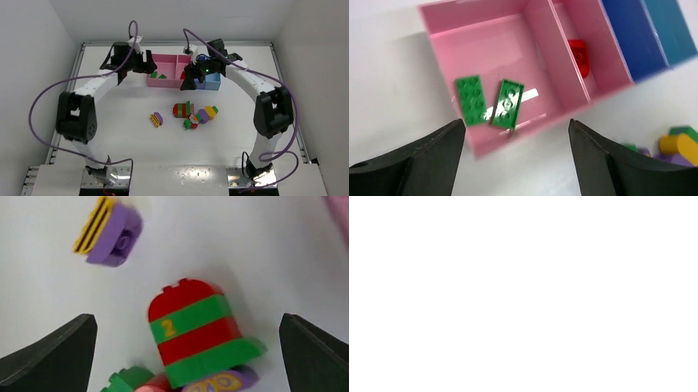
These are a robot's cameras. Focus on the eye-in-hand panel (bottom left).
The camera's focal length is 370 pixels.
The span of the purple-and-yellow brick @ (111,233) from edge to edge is 1.9 in.
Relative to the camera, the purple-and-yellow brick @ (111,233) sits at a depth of 13.1 in.
